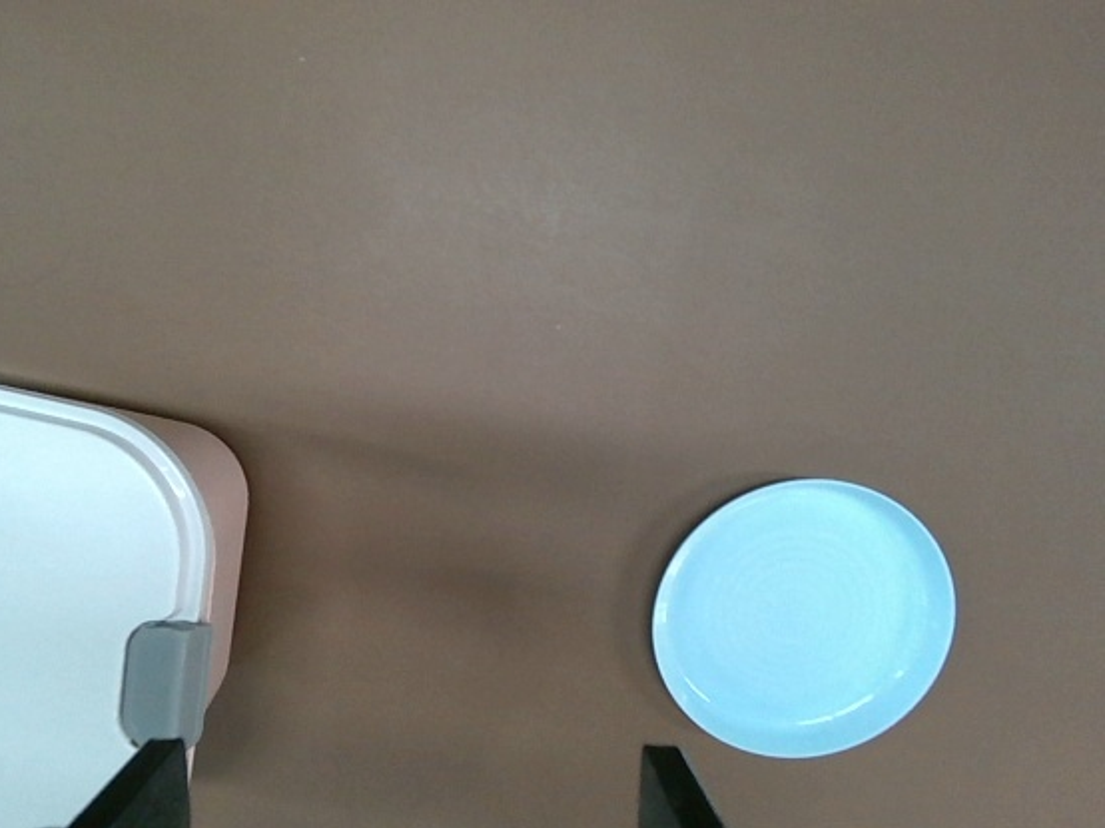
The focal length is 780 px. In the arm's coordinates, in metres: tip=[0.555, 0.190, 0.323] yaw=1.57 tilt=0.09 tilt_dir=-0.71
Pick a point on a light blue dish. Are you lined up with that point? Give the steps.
Light blue dish: pixel (806, 603)
Going straight down, the gripper lands at: (480, 480)
Gap right in the image ≈ 0.208 m
Gap up in the image ≈ -0.080 m
Image right, in the arm's axes = (cos(yaw), sin(yaw)) = (cos(1.57), sin(1.57)) = (0.001, 1.000)
Image up, in the arm's axes = (-sin(yaw), cos(yaw)) = (-1.000, 0.001)
Move = gap right × image right + gap up × image up = 0.208 × (0.001, 1.000) + (-0.080) × (-1.000, 0.001) = (0.080, 0.208) m
New position = tip + move = (0.555, 0.190) + (0.080, 0.208) = (0.635, 0.398) m
Length of the move = √(0.080² + 0.208²) = 0.223 m
Lined up (within 0.02 m)? 0.223 ≥ 0.02, so no
